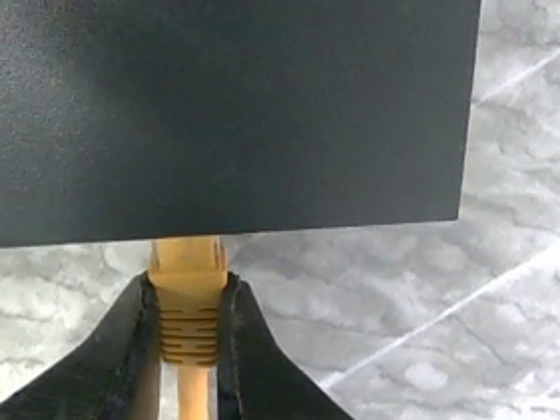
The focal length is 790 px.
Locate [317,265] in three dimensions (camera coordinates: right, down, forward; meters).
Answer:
(0.007, 0.011, 0.158)

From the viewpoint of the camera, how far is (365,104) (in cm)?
12.1

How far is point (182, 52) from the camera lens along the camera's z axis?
11.2 centimetres

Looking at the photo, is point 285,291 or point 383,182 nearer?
point 383,182

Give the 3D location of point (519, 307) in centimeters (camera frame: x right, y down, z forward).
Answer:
(5.0, 2.1, 17.0)

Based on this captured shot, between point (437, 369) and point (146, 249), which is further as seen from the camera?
point (437, 369)

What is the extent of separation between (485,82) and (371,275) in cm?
4.4

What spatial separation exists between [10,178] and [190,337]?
0.138 ft

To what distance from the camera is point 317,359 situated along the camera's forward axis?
0.170 meters

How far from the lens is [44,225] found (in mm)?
125

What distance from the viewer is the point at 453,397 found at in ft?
0.592

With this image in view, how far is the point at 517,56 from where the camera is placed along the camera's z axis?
0.467 ft

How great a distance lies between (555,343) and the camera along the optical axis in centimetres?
17.6

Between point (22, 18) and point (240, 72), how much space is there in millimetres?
32

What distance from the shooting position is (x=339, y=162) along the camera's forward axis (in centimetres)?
12.5

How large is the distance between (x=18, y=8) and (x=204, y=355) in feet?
0.221

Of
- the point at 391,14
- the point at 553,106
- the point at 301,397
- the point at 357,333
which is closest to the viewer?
the point at 301,397

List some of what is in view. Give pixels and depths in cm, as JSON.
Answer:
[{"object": "plug", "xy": [186, 265], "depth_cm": 13.3}]
